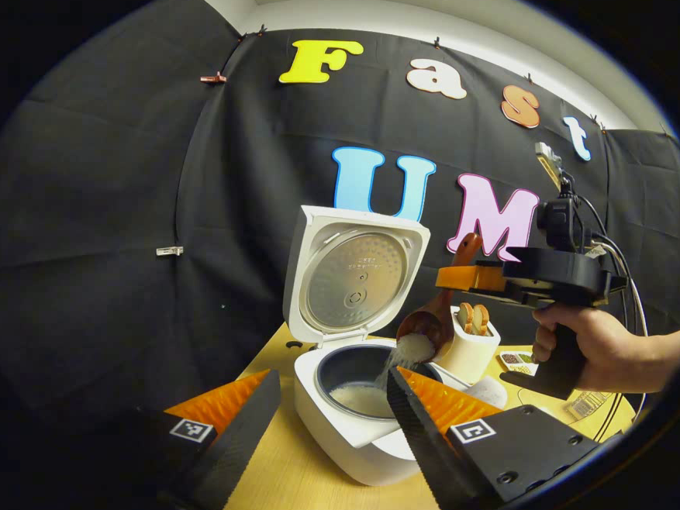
Input: Let me know whether the rice cooker at (352, 425) is farther from the camera than 100mm.
Output: yes
Input: How much distance separates the camera from the toaster at (474, 344)?
Output: 475mm
Input: From this vantage point, how far off is the spot at pixel (414, 132)?
Output: 710mm
Input: The toaster at (474, 344) is how far from the rice cooker at (352, 425)?
Output: 374mm
Input: Does the spot at pixel (295, 206) fall at a range of less than 400mm from the camera?
Output: no
